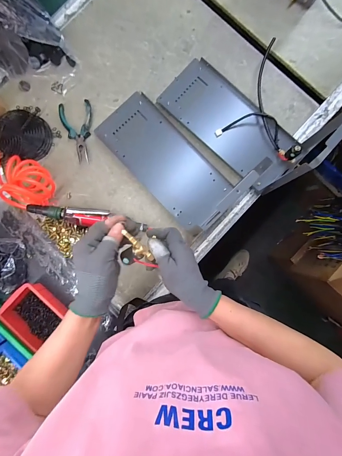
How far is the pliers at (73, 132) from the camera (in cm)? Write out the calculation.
Edges: (59, 104), (88, 162)
True size across the line of sight ≈ 15.7 cm
Size in the image = √((88 - 59)² + (162 - 104)²) = 65 px
Focal length ≈ 260 px
Depth = focal length · true size / size in the image = 260 · 15.7 / 65 = 62.8 cm
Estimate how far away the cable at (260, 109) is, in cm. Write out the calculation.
Edges: (275, 38), (215, 136)
True size across the line of sight ≈ 27.1 cm
Size in the image = √((275 - 215)² + (136 - 38)²) = 115 px
Depth = focal length · true size / size in the image = 260 · 27.1 / 115 = 61.3 cm
